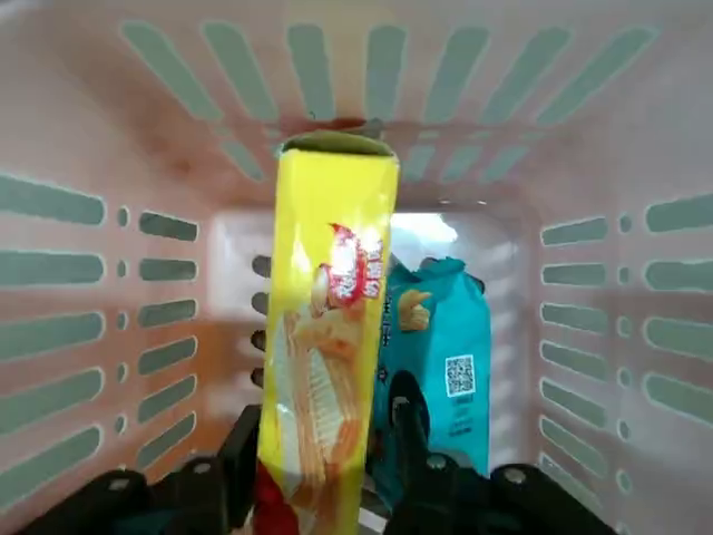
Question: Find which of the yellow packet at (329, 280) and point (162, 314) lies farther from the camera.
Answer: Point (162, 314).

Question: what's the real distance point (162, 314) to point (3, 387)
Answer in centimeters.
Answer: 6.8 centimeters.

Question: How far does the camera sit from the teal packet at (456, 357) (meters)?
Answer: 0.164 meters.

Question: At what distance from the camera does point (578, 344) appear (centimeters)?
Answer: 16.4 centimeters.

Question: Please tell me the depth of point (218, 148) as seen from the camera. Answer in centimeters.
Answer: 14.8 centimeters.

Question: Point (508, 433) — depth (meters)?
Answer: 0.210 meters.

